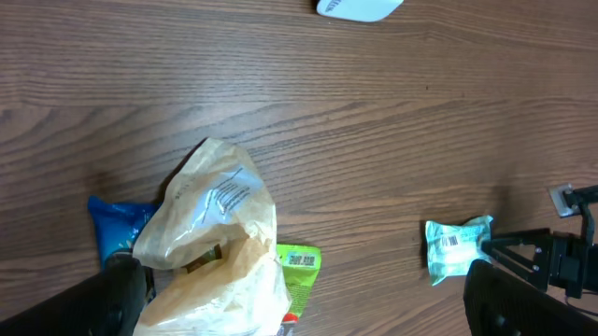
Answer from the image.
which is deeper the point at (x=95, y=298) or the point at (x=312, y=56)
point at (x=312, y=56)

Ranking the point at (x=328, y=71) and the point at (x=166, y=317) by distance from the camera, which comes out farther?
point at (x=328, y=71)

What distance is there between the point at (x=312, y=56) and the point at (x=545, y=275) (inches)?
14.2

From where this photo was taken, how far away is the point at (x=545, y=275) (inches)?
13.4

